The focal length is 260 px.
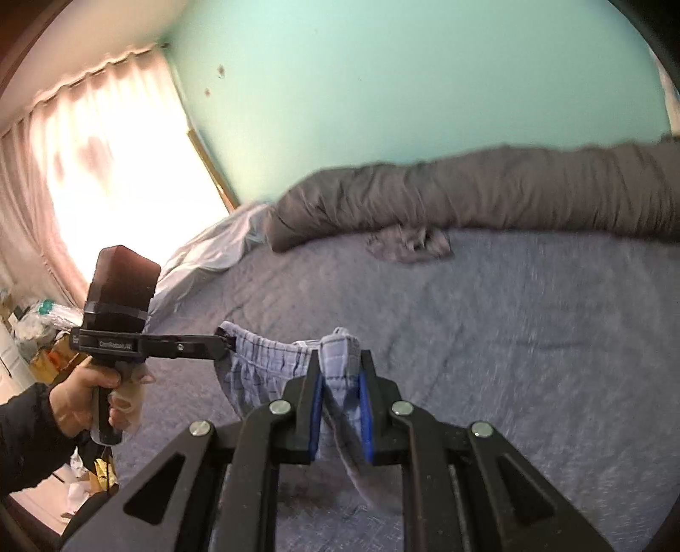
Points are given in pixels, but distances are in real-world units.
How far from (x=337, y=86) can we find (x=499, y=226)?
89.2 centimetres

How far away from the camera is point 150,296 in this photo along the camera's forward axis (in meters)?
0.209

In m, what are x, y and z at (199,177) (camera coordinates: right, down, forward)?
(-1.121, -0.912, 1.735)

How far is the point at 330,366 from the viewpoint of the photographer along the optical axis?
0.095 metres

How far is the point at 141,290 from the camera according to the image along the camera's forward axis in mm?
194

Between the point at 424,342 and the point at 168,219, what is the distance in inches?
78.75

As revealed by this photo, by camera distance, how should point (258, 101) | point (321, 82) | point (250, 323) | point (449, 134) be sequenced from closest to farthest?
point (250, 323) < point (449, 134) < point (321, 82) < point (258, 101)

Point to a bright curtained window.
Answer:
(106,170)

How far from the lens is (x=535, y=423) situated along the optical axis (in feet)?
0.711

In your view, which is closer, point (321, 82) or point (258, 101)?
point (321, 82)

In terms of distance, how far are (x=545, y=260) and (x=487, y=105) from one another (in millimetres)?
606

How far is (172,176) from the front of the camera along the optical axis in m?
1.589

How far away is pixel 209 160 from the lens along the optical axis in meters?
1.731

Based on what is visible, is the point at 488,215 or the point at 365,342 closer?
the point at 365,342

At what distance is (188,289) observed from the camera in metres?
1.067

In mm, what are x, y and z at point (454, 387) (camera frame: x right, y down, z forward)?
(155, 128, 315)

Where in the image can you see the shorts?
(272, 361)

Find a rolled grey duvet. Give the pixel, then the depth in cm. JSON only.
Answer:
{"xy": [468, 200], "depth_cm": 59.8}

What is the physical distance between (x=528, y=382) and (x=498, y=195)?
1.556 ft

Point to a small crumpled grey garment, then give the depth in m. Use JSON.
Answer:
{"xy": [408, 244], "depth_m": 0.650}

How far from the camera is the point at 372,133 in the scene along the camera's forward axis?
95.6 centimetres
